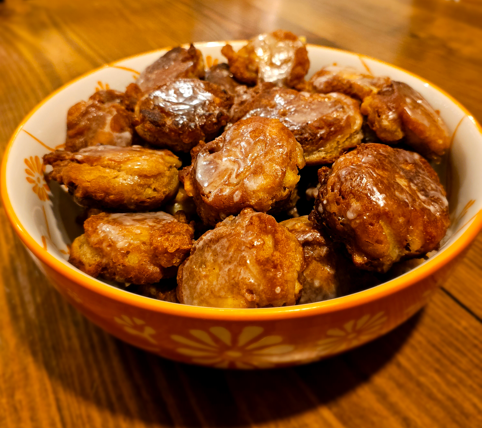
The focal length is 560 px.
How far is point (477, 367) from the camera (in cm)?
25.1
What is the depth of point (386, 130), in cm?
24.7
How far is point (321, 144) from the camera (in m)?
0.247
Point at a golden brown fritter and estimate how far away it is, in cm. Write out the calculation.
Pixel: (383, 205)
Endpoints: (320, 181), (446, 229)
Apparent size = sqrt((446 - 320)^2 + (229 - 181)^2) = 135 px
Physical size ≈ 5.2 cm
Depth = focal length * physical size / apparent size = 560 * 5.2 / 135 = 21.6 cm
